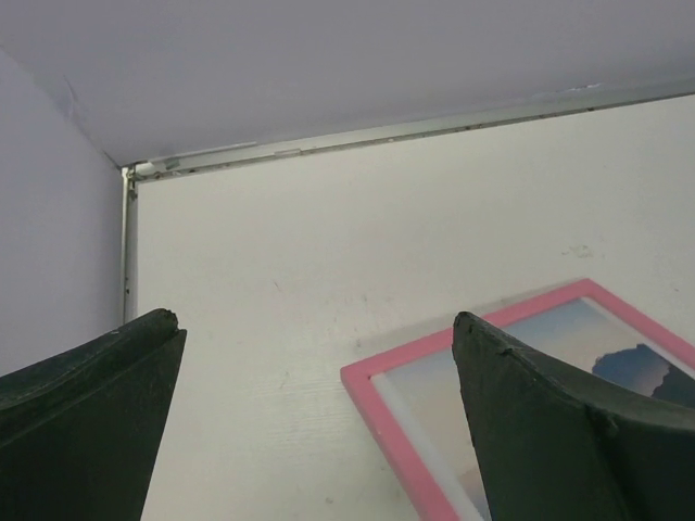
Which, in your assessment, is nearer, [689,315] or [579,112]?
[689,315]

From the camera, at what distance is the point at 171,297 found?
2.063 ft

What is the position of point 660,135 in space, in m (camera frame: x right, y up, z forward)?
(0.438, 0.176, 0.671)

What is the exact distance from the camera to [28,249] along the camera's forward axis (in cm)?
48.4

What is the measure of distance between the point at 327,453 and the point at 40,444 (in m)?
0.514

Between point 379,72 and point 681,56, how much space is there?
1.388 ft

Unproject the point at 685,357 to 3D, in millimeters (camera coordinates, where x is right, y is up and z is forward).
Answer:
(365, -105, 514)

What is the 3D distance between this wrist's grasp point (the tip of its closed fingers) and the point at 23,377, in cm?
8.0

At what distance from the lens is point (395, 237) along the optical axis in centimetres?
64.0

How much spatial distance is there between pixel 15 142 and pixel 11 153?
0.017 metres

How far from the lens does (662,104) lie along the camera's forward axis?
688 mm

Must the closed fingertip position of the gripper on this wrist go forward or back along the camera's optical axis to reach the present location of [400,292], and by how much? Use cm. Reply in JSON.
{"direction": "forward", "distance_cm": 46.4}

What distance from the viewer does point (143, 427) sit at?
11.7cm

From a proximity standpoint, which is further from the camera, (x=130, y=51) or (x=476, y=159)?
(x=476, y=159)

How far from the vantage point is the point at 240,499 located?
53.7 cm

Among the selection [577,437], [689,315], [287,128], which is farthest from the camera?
[287,128]

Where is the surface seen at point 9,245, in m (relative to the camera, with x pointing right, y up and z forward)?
(-0.339, 0.015, 0.454)

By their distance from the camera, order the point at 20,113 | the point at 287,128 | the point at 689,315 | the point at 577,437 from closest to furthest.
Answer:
the point at 577,437 → the point at 20,113 → the point at 689,315 → the point at 287,128

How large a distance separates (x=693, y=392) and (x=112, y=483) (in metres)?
0.557

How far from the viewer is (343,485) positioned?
538 millimetres

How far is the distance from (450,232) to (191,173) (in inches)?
15.25

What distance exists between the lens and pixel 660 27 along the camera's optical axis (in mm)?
602

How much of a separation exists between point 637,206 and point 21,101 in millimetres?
765

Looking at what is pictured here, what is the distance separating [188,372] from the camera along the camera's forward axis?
0.592 m

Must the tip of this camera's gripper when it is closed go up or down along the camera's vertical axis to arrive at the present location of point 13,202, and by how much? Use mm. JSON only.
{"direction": "up", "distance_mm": 79}

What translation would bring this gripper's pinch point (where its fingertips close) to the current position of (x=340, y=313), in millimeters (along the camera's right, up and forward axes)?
(1, -49, 460)
